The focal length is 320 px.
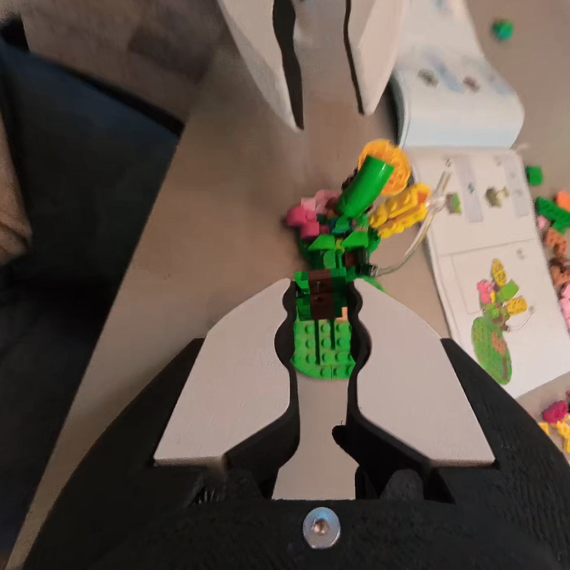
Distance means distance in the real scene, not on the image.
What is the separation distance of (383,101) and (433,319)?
16.4 cm

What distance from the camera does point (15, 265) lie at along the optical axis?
299mm

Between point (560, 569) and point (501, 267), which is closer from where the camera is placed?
point (560, 569)

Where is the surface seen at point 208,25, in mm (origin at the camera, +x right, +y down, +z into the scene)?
(-220, -788, 1081)

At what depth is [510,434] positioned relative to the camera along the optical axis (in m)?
0.060

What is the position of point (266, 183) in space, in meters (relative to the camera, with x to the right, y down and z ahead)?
(-0.008, -0.059, 0.197)

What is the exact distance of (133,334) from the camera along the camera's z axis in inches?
6.29

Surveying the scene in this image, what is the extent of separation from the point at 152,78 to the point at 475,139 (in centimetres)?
99.9

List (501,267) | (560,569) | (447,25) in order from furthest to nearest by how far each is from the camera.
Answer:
1. (447,25)
2. (501,267)
3. (560,569)

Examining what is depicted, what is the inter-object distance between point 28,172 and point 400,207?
285 mm

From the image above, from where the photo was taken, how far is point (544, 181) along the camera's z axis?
27.8 cm

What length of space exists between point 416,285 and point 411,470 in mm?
172

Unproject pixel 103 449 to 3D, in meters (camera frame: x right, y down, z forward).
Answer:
(-0.036, 0.033, 0.068)

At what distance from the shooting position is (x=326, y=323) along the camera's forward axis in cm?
17.3

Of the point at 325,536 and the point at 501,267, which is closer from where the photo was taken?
the point at 325,536

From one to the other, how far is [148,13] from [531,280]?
123.8 cm

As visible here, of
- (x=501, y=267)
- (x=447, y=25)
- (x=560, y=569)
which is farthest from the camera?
(x=447, y=25)

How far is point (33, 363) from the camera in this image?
0.268 metres

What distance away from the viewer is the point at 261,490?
155 millimetres

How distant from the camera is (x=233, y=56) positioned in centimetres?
21.1

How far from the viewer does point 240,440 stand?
0.217 feet

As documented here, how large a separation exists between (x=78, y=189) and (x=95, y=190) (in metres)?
0.011

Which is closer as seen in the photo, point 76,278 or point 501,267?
point 501,267
